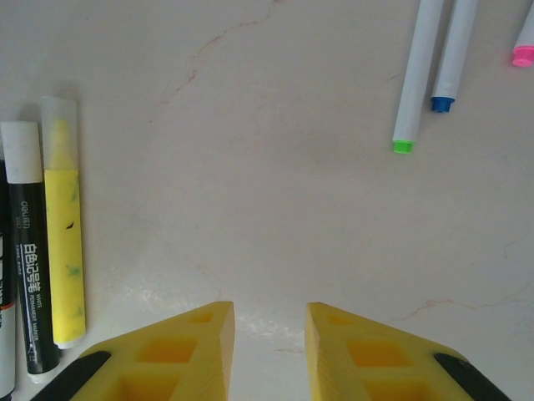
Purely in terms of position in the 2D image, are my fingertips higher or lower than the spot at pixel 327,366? Higher.
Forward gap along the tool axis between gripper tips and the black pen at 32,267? 6.7 centimeters.
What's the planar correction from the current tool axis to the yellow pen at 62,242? 10.7 centimeters to the left, 2.3 centimeters down.
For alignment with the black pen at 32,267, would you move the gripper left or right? Left.
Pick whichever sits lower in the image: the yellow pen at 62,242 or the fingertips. The fingertips.
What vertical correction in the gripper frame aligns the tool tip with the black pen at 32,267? 3.6 centimeters down.
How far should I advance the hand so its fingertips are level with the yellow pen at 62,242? 7.0 centimeters.
